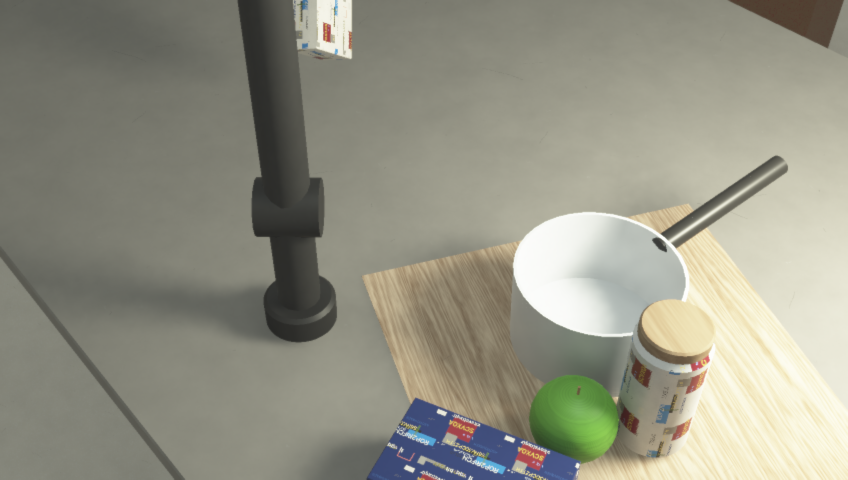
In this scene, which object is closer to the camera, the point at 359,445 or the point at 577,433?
the point at 577,433

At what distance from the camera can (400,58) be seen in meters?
1.412

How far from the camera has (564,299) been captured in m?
1.068

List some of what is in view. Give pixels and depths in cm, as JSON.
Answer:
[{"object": "jar", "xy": [664, 377], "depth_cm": 84.4}]

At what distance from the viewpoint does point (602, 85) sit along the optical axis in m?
1.366

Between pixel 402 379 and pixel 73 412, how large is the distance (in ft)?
4.401

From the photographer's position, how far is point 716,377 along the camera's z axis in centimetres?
99.8

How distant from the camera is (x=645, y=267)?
1045 millimetres

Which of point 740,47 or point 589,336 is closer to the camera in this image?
point 589,336

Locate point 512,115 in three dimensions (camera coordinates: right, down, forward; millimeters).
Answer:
(117, -164, 1315)

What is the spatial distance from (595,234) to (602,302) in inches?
2.96

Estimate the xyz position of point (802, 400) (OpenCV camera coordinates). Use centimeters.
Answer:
(37.1, 15.7, 97.8)

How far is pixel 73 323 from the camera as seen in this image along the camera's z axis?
41.19 inches

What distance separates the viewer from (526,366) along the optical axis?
3.287 ft

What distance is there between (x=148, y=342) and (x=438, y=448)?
348mm

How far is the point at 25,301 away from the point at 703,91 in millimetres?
1673

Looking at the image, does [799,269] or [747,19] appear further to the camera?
[747,19]

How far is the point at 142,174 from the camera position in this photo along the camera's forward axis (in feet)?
4.013
